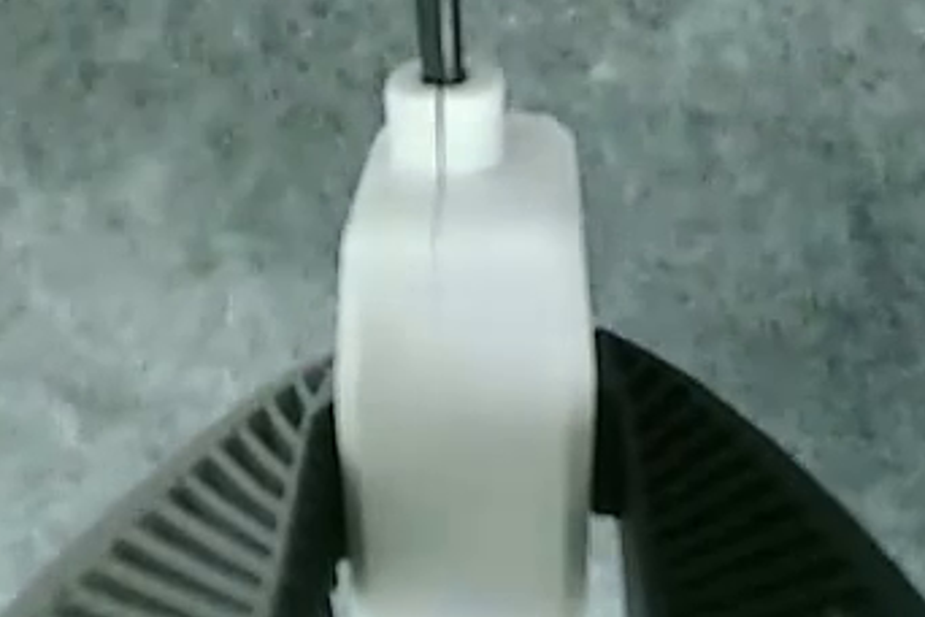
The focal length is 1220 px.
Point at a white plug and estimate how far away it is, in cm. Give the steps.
Position in the image: (458, 301)
Edge pixels: (334, 388), (593, 388)
Size in pixels = 593 − 334 = 259 px
Real size ≈ 2.3 cm
Distance = focal length × real size / size in pixels = 1220 × 2.3 / 259 = 10.8 cm
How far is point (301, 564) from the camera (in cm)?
9.6
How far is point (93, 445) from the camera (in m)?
0.178
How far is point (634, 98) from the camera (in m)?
0.153
